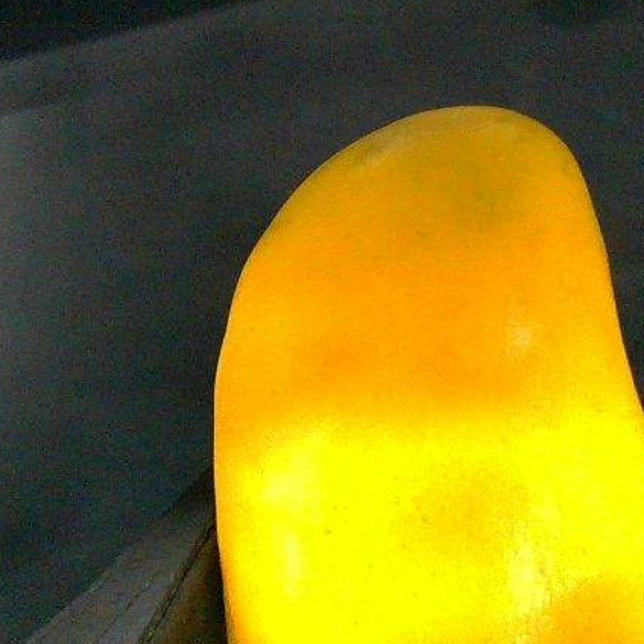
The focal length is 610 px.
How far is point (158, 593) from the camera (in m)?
0.07
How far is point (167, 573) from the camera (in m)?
0.07
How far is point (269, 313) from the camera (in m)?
0.07
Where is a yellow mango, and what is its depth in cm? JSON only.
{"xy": [442, 447], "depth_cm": 6.7}
